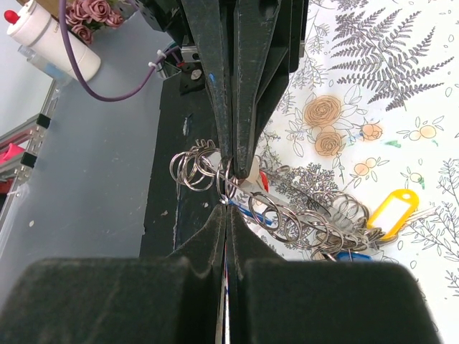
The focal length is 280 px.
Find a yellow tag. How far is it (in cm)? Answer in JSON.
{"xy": [399, 206], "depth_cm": 22.5}
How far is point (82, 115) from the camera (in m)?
0.599
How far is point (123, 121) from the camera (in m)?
0.499
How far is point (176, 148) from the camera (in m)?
0.393
